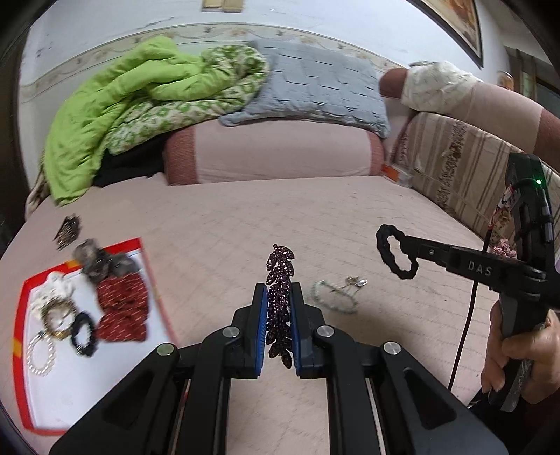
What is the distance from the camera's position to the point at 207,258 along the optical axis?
1.067 ft

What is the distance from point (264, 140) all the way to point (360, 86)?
0.490 metres

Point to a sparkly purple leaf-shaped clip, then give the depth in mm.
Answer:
(279,271), 125 mm

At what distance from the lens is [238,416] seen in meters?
0.143

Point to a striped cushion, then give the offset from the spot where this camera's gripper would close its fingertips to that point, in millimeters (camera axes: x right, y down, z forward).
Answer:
(452, 175), offset (599, -238, 413)

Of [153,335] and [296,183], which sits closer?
[153,335]

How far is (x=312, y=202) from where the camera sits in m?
0.522

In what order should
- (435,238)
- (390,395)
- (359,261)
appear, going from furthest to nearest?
(435,238) > (359,261) > (390,395)

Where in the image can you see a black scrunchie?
[83,334]

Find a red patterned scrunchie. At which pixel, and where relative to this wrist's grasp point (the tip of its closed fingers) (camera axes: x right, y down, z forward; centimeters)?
[123, 308], offset (-17.5, 4.9, 5.6)

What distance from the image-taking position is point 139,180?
53.8 centimetres

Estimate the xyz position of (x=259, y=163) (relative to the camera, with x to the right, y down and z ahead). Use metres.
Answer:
(-0.058, -0.214, 0.632)

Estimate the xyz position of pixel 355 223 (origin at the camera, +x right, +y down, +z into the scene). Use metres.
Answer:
(0.171, -0.025, 0.457)

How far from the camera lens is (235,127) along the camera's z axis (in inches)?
22.85

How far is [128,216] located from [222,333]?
1.495ft

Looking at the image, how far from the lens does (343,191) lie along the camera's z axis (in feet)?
1.959

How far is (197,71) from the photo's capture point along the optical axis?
51.9cm

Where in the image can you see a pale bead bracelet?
(333, 299)

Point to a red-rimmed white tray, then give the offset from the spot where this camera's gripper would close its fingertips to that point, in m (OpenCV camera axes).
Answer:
(149, 268), offset (-0.200, 0.018, 0.157)

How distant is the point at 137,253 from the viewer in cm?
29.7

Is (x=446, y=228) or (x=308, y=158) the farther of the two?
(x=308, y=158)

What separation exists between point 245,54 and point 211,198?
480 millimetres

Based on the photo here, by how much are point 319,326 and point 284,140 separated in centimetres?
63.9
